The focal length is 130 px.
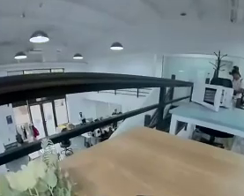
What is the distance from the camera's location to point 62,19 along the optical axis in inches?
201.47

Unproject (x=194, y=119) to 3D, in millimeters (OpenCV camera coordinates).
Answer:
(581, 152, 981)

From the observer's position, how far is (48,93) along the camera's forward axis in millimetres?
447

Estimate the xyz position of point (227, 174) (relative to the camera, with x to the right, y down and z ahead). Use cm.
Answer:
(32.1, 20.9, 28.6)

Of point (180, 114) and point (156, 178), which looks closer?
point (156, 178)

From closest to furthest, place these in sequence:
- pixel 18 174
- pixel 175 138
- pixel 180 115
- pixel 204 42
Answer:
1. pixel 18 174
2. pixel 175 138
3. pixel 180 115
4. pixel 204 42

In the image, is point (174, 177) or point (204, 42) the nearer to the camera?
point (174, 177)

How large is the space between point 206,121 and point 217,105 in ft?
1.18

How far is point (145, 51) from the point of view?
7.08 meters

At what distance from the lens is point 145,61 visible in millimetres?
7116

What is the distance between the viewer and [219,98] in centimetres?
113.0

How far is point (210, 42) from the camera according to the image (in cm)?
535.0

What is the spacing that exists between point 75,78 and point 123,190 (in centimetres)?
41.9

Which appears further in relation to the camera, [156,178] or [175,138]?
[175,138]

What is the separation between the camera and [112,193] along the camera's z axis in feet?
0.78

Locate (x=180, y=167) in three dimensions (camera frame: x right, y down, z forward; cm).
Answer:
(17.8, 19.9, 33.6)

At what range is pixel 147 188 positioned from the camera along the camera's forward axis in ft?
0.84

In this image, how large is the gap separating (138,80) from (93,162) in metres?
0.57

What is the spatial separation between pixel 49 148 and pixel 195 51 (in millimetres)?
7068

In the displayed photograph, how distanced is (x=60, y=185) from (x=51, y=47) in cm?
795.0

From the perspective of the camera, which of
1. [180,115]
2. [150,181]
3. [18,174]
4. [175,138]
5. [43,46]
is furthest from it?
[43,46]

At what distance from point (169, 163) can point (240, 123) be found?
3.172 ft

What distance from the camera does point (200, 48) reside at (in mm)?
5693
